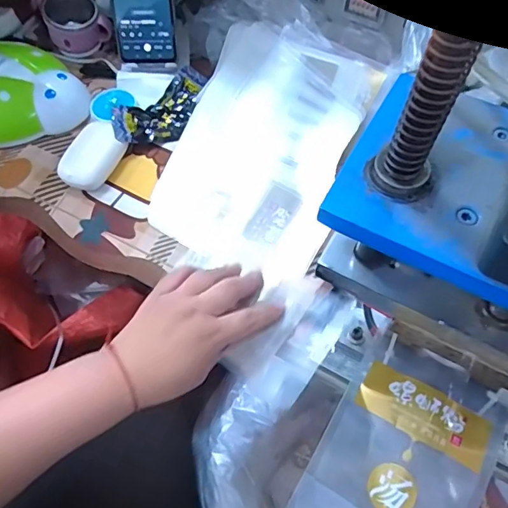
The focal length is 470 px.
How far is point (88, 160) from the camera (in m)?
0.53
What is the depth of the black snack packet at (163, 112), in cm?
58.3
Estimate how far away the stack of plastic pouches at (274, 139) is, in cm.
53.4
